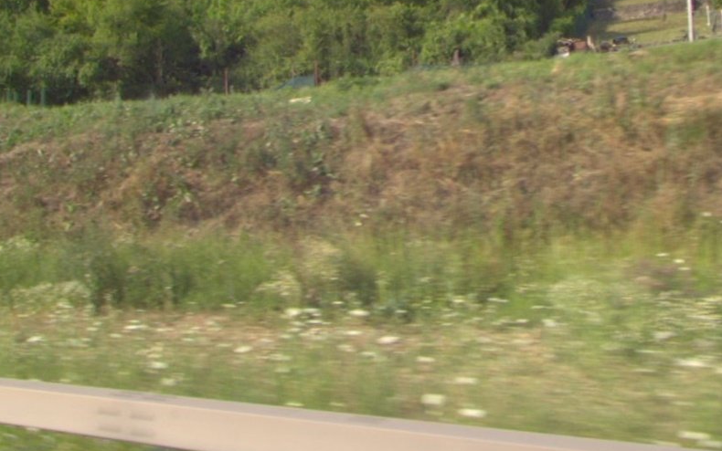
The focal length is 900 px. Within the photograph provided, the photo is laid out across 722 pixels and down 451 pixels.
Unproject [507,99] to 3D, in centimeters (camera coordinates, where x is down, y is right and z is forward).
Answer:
(-301, 366, 2250)

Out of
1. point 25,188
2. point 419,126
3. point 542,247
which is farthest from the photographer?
point 25,188

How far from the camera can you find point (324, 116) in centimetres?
2413

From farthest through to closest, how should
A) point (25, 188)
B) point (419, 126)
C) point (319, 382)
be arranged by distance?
point (25, 188)
point (419, 126)
point (319, 382)

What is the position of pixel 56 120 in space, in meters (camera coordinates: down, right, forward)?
(-3.24, -9.89, 29.00)

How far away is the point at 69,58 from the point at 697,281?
132ft

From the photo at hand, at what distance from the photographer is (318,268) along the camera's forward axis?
624 inches

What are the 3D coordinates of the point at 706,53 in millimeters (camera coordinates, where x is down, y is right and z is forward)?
(-4446, 9263, 24283)

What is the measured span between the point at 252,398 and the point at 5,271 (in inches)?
537

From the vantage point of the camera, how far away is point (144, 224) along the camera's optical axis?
20.9 metres

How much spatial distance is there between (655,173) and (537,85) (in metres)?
5.73

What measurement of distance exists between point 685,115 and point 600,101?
1892mm

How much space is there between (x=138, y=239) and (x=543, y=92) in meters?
10.9

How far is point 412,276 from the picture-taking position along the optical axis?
16053 mm

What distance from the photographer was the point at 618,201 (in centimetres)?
1801

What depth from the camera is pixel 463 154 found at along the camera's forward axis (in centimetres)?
1994

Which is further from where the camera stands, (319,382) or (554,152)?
(554,152)

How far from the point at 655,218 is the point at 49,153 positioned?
17237 mm

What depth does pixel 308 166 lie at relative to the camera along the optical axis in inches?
826

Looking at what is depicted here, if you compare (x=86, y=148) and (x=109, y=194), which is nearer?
(x=109, y=194)

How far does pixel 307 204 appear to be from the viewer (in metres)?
20.4

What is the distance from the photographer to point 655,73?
2304 cm

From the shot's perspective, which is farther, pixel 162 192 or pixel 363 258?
pixel 162 192
